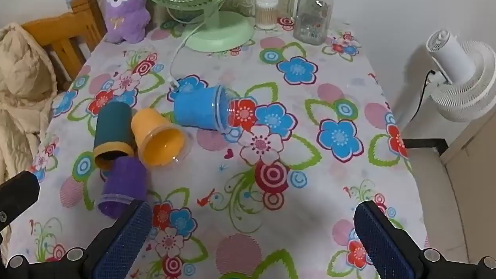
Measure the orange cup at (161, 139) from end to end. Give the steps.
Actual size ≈ 8.5 cm
Edges: (154, 109), (168, 164)
Size in pixels = √((168 - 154)² + (164 - 109)²) = 57 px
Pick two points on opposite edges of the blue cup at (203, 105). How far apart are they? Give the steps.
Actual size ≈ 6.2 cm
Edges: (200, 128), (207, 87)
Size in pixels = √((207 - 200)² + (128 - 87)²) = 42 px
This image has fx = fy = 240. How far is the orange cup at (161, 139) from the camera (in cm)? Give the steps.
Distance = focal length × actual size / size in pixels = 240 × 8.5 / 57 = 35.8 cm
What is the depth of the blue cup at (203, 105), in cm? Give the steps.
Distance = focal length × actual size / size in pixels = 240 × 6.2 / 42 = 35.4 cm
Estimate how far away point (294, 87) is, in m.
0.449
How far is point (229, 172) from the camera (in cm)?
34.8
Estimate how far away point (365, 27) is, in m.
0.631
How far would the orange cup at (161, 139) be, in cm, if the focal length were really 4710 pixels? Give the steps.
Distance = focal length × actual size / size in pixels = 4710 × 8.5 / 57 = 702.4 cm
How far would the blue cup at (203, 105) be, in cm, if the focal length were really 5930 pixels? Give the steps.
Distance = focal length × actual size / size in pixels = 5930 × 6.2 / 42 = 875.4 cm
